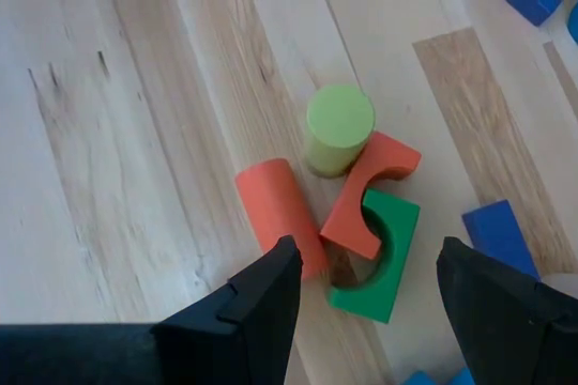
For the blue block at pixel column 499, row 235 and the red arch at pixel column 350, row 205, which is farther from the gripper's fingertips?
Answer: the blue block
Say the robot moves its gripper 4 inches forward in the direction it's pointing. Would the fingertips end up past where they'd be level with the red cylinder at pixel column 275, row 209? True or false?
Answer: true
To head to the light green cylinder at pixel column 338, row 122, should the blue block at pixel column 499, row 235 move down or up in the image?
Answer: up
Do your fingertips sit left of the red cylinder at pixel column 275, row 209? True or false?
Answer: false
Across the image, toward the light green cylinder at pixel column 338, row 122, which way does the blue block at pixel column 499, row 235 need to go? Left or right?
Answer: left
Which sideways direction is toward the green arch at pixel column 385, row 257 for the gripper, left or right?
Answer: right
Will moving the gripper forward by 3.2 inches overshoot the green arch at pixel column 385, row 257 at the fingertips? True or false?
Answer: true
